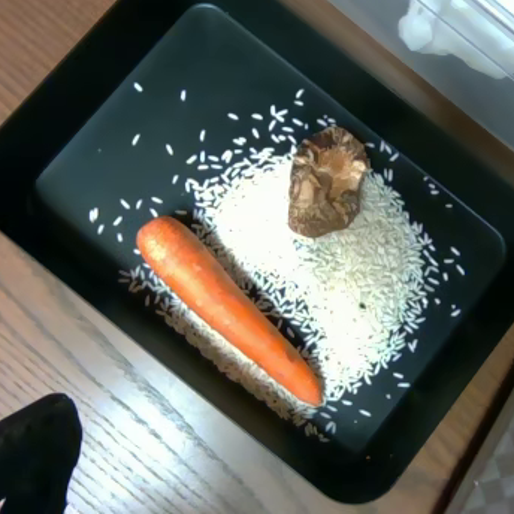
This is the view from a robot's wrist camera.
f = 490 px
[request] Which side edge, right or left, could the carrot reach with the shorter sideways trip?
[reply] left
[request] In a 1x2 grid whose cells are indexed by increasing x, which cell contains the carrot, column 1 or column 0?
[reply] column 0
